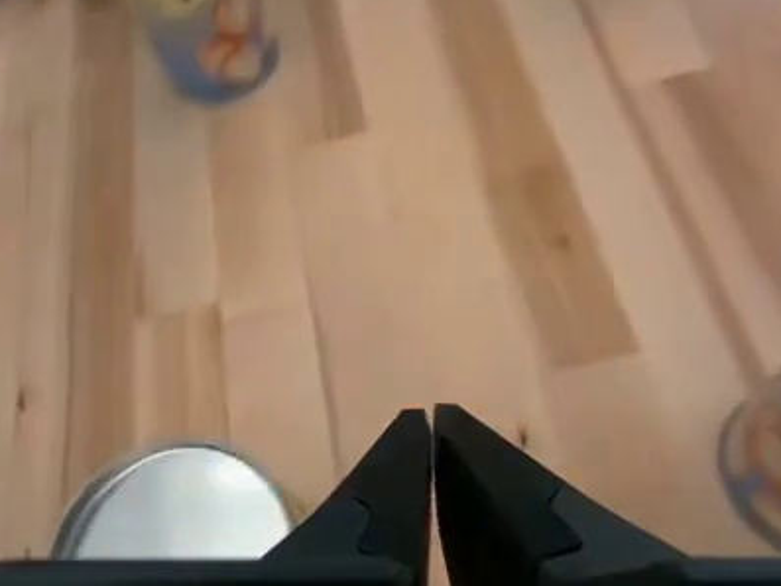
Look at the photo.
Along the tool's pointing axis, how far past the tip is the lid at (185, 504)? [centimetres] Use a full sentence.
Along the tool axis, the lid at (185, 504) sits beyond the tool tip by 12 centimetres.
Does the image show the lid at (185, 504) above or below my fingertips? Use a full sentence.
In the image, the lid at (185, 504) is below the fingertips.
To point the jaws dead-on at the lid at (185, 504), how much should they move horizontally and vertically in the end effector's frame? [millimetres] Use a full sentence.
The alignment correction needed for the lid at (185, 504) in the gripper's own frame is 86 millimetres left and 105 millimetres down.
